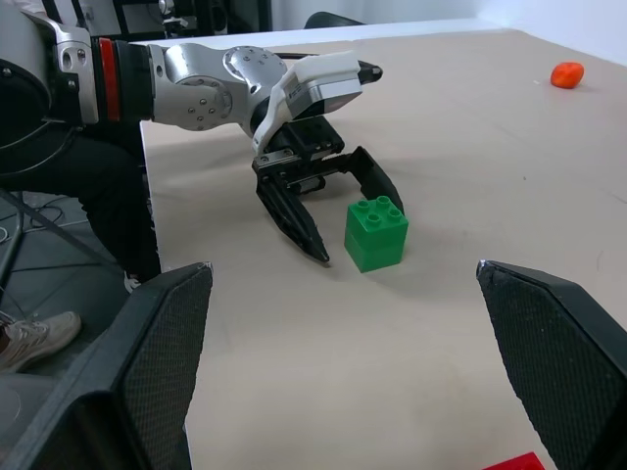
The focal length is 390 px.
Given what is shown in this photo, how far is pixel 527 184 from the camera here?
0.336 m

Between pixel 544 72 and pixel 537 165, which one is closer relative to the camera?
pixel 537 165

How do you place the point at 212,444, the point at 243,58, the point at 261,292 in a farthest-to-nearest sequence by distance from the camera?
the point at 243,58, the point at 261,292, the point at 212,444

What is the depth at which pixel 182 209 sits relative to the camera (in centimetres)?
31.6

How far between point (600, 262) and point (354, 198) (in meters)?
0.179

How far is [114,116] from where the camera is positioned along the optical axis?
284mm

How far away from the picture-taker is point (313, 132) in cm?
28.9

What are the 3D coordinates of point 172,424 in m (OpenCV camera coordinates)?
(-0.025, 0.035, 0.071)

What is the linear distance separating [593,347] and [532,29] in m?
0.869

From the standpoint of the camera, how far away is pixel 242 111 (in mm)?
315

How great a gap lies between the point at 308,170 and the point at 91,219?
32.18 inches

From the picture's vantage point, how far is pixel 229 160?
0.375 m

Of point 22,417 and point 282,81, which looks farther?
point 22,417

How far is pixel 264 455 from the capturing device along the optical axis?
172 millimetres

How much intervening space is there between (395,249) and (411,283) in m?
0.025

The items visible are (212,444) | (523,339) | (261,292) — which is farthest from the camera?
(261,292)

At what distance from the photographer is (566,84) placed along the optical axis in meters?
0.520

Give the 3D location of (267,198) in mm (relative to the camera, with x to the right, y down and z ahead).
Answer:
(-30, -26, 283)

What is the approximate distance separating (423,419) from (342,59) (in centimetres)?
21.3

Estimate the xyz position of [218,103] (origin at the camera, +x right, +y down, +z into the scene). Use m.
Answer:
(-0.071, -0.103, 0.304)

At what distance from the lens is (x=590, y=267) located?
10.10 inches

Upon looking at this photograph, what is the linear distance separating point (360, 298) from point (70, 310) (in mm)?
1205

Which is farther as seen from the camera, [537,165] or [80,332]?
[80,332]
